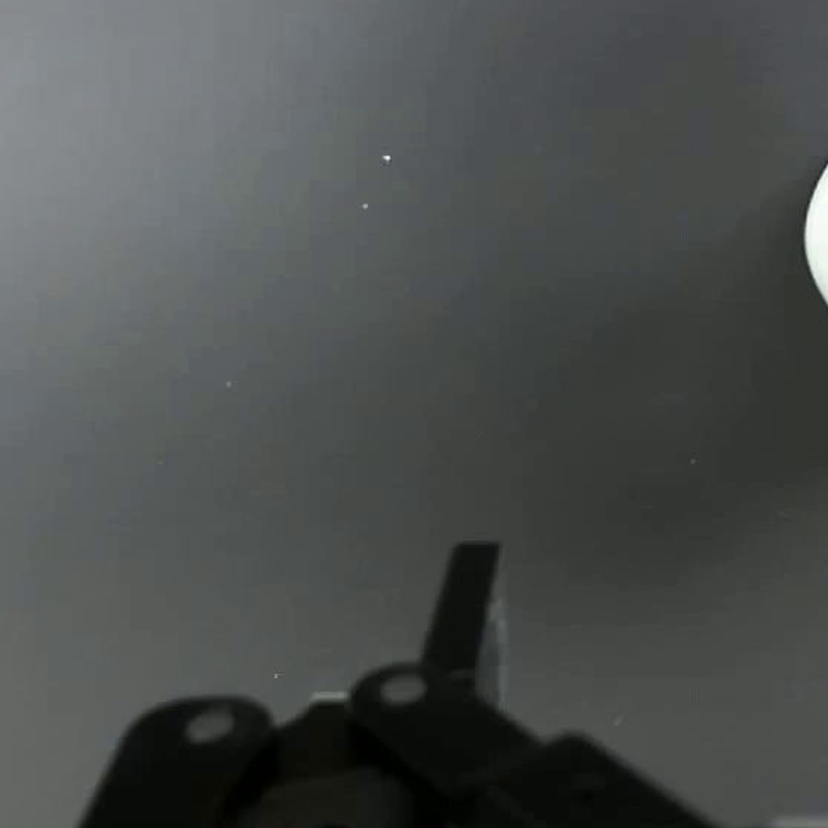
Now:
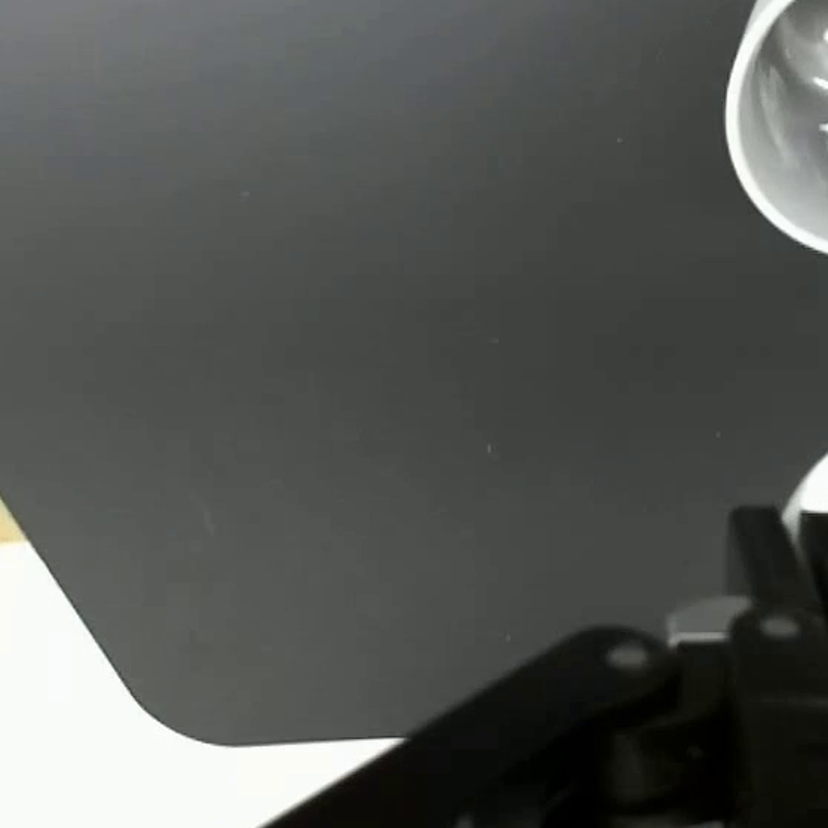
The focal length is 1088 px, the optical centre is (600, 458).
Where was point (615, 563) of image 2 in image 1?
out of view
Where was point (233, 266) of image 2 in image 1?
hidden
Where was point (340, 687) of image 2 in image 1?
out of view
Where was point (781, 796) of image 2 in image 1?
on the gripper
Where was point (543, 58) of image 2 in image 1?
[581, 409]
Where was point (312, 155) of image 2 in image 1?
[342, 606]
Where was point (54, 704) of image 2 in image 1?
out of view
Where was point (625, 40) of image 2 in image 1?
[669, 357]
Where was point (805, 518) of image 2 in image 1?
on the gripper
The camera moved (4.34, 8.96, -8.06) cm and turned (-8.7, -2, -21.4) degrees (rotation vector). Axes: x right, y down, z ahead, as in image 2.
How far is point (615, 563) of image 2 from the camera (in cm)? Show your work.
In image 1: out of view, so can't triangulate
Depth by eye ≈ 56.8 cm
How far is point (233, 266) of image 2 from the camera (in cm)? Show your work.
In image 1: hidden, so can't triangulate
Depth by eye ≈ 49.6 cm
